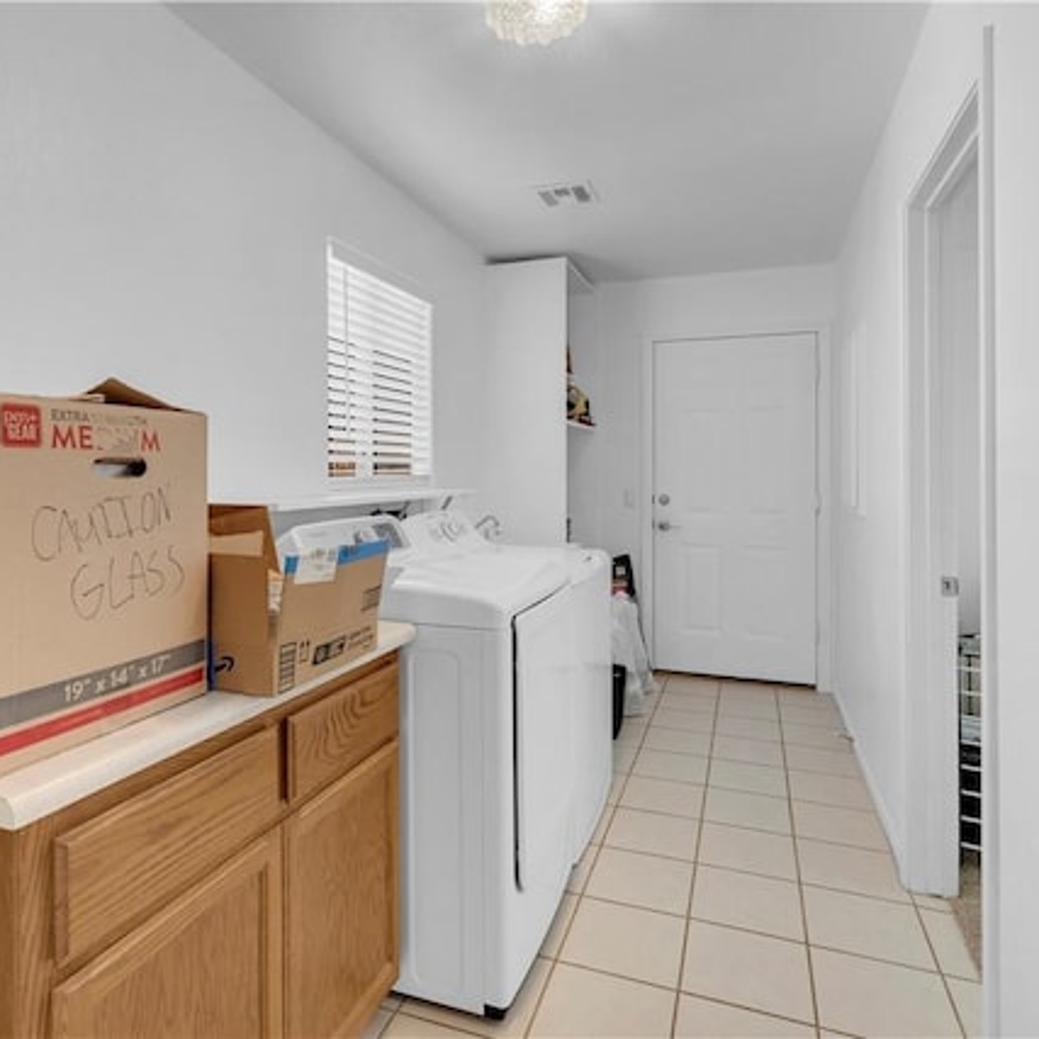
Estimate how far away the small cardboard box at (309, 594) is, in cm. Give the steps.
Edge pixels: (264, 505), (264, 696)
True size ≈ 31.3 cm
Size in the image = 696 − 505 = 191 px
Focal length ≈ 720 px
Distance from the camera = focal length × true size ÷ size in the image = 720 × 31.3 ÷ 191 = 118.0 cm
